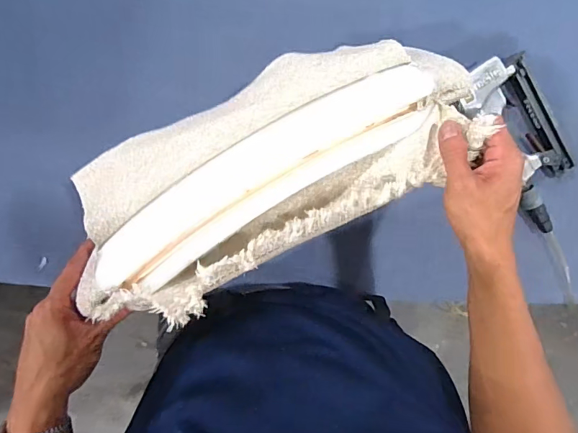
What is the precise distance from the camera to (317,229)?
1.229ft

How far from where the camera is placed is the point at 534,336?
0.34m

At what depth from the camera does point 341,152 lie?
394 mm

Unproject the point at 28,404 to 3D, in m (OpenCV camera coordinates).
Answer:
(-0.224, 0.162, 0.365)

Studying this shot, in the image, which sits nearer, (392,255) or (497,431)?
(497,431)

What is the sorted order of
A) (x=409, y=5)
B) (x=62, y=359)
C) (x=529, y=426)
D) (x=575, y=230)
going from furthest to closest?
(x=575, y=230) > (x=409, y=5) > (x=62, y=359) > (x=529, y=426)

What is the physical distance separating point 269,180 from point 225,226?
6.0 cm

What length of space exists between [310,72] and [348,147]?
8.5 cm

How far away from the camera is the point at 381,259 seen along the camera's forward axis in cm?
59.1

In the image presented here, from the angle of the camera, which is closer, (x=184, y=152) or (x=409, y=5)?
(x=184, y=152)

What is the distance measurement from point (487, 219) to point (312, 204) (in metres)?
0.17

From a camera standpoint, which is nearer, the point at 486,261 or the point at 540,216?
the point at 486,261

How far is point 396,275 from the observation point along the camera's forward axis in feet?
1.93

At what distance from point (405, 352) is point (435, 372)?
1.36 inches

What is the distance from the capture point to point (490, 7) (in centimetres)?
56.1

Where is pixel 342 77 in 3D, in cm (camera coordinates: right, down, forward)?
(5.3, -13.7, 40.5)

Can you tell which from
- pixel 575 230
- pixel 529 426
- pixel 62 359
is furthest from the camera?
pixel 575 230

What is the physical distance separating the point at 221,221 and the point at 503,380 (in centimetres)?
28.5

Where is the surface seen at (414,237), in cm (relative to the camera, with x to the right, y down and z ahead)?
(17.7, 3.0, 57.7)

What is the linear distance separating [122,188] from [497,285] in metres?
0.36

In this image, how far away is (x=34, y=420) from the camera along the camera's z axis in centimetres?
35.4

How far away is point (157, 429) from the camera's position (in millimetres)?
339

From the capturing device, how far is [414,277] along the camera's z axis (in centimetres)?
58.3
